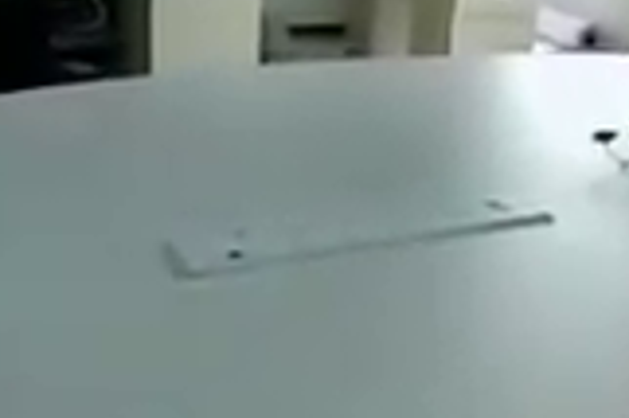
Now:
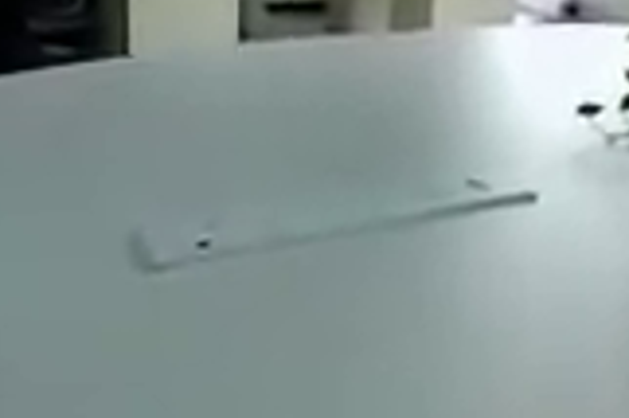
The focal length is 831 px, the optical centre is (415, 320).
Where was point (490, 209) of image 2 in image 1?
[508, 228]
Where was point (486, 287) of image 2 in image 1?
[503, 301]
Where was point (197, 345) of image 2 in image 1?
[230, 347]
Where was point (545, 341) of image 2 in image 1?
[559, 352]
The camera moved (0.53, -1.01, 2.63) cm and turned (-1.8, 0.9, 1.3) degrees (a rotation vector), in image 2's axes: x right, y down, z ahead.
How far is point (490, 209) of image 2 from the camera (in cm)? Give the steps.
In image 1: (508, 228)
Lens distortion: small
With the camera's turn undone = (508, 228) rotated by (1.8, -0.9, -1.3) degrees = (493, 200)
Disparity in y = 200 - 209 = -9 px, too small to triangulate
Depth by eye ≈ 59.8 cm
